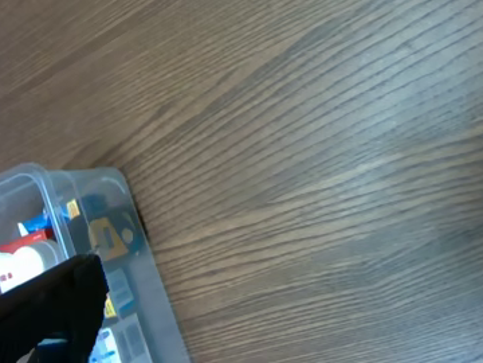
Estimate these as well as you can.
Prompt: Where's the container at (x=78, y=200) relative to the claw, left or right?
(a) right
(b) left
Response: (b)

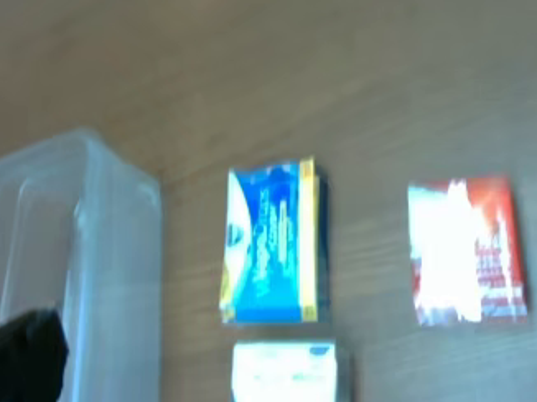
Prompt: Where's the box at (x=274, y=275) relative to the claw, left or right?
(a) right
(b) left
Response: (b)

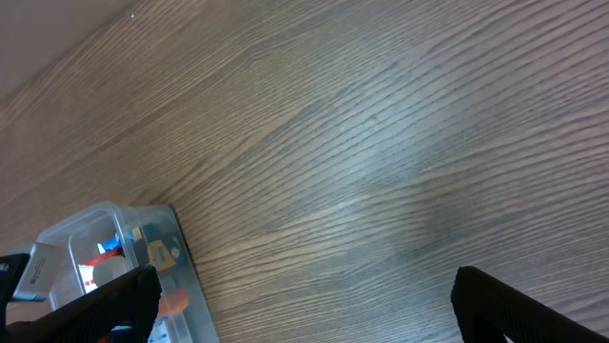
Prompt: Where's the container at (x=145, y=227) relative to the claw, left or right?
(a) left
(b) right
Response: (a)

